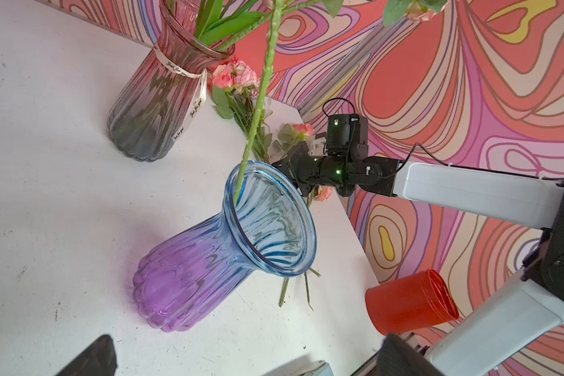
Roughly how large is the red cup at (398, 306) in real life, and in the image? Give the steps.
Real size ≈ 18.0 cm
Edges: (369, 315), (449, 292)
Size in pixels = √((449 - 369)² + (315 - 292)²) = 83 px
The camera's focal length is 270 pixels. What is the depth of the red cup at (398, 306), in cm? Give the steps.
Depth = focal length × real size / size in pixels = 270 × 18.0 / 83 = 58.6 cm
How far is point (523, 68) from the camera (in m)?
0.587
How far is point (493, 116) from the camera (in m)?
0.619
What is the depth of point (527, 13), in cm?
58.5
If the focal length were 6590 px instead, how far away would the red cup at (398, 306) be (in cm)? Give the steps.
Depth = focal length × real size / size in pixels = 6590 × 18.0 / 83 = 1429.2 cm
